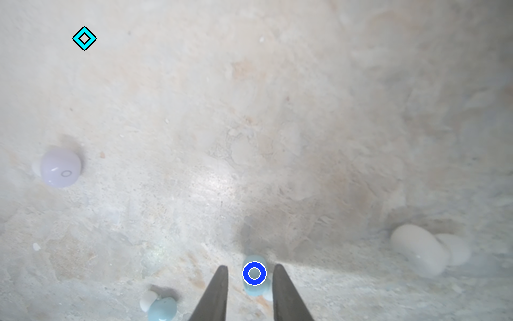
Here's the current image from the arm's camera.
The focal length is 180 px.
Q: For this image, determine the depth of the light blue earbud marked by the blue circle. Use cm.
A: 9.7cm
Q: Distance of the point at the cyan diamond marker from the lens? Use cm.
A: 8.0cm
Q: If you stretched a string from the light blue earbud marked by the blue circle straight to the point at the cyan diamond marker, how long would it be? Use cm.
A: 13.2cm
